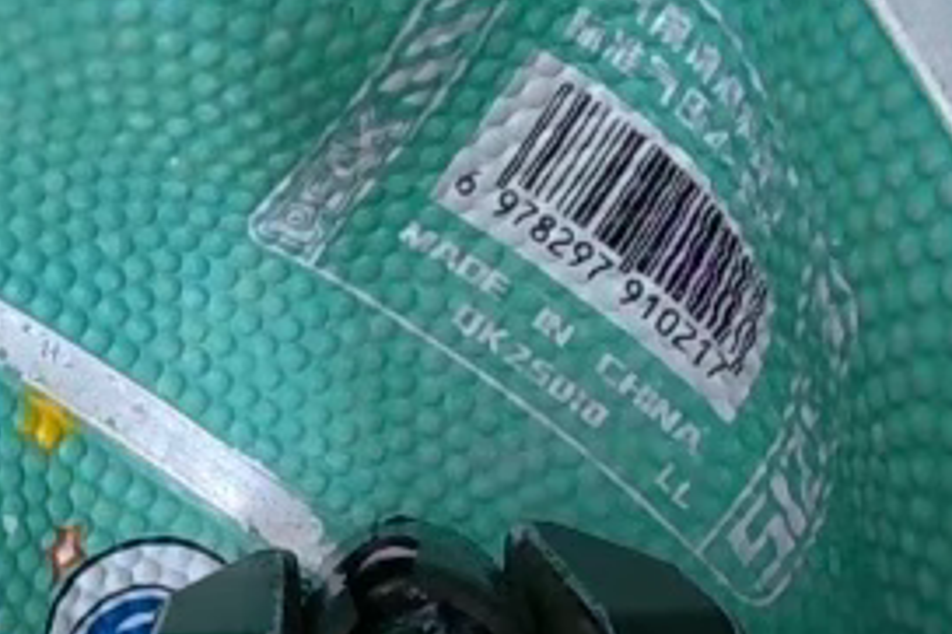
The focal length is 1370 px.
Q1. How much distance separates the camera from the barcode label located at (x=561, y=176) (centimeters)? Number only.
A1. 10.2

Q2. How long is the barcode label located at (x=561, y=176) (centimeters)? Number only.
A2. 2.6

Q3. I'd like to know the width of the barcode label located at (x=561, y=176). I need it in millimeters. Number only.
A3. 12

